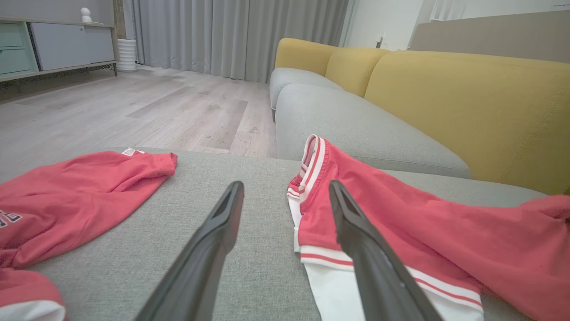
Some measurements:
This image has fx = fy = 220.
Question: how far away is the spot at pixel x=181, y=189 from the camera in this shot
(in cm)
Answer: 27.4 cm

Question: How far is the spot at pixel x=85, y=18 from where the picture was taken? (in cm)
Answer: 201.7 cm

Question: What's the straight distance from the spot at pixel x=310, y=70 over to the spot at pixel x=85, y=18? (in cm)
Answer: 238.1 cm

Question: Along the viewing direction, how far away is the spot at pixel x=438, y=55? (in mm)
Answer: 984 mm

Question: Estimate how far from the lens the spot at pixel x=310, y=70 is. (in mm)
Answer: 2617 mm

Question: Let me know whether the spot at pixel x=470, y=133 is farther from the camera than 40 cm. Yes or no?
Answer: Yes

